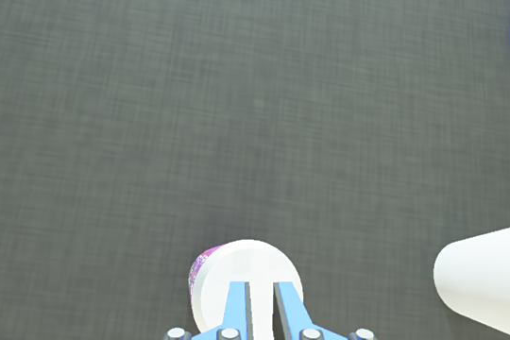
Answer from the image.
**distance from camera to the can located at 239,267?**
approximately 17.8 cm

**The cup located at 495,280, left of the hand or right of it?**
right

**how much to nudge the hand left or right for the can located at 239,267**
0.8 cm to the left

**How far across, left or right, is point 287,279 from the jaws?**
1.4 cm to the right

**For alignment with point 355,229, what lateral step should the arm take?**
9.3 cm to the right

**Point 53,252 within 30 cm of the fingers' ends?**
yes

**the depth at the cup located at 495,280?**
approximately 25.3 cm

